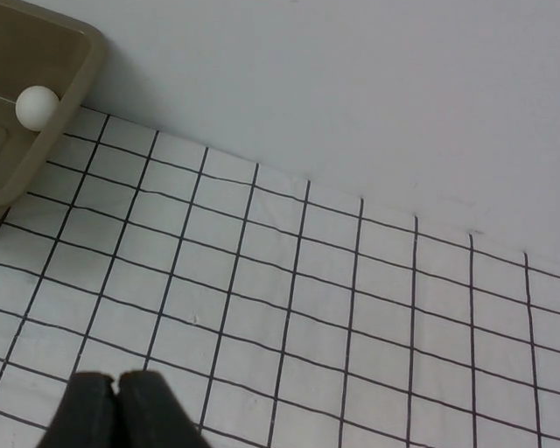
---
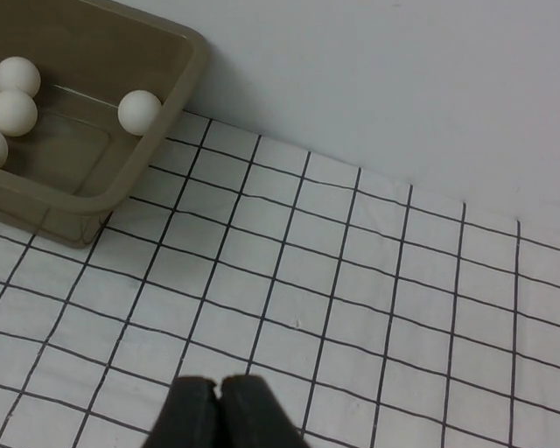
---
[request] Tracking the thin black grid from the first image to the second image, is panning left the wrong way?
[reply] Yes
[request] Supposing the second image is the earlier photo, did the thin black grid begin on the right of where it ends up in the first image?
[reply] Yes
